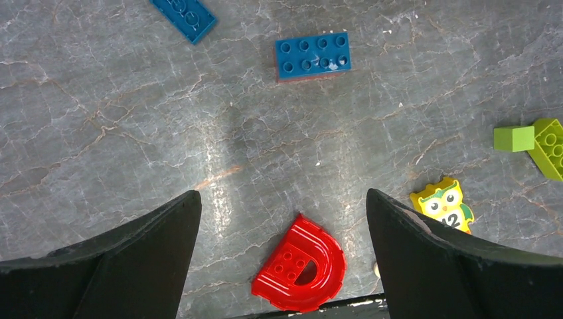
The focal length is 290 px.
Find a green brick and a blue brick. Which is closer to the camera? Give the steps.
Green brick: at (512, 136), depth: about 29.3 cm
Blue brick: at (309, 56), depth: about 24.7 cm
Comparison: 24.7 < 29.3
Closer to the camera: blue brick
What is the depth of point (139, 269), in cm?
8.5
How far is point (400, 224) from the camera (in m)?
0.105
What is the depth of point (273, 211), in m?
0.303
